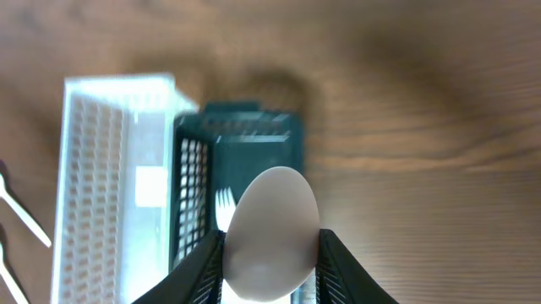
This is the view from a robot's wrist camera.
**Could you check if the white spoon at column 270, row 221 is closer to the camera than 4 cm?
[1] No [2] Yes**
[1]

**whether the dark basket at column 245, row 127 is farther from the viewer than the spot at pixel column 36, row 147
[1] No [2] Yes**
[1]

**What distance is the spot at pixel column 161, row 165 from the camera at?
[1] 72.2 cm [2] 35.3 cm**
[2]

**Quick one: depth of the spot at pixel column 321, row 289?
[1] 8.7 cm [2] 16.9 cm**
[1]

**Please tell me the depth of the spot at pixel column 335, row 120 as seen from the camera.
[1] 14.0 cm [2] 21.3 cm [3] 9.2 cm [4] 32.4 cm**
[4]

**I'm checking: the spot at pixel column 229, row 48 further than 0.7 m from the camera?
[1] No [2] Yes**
[1]

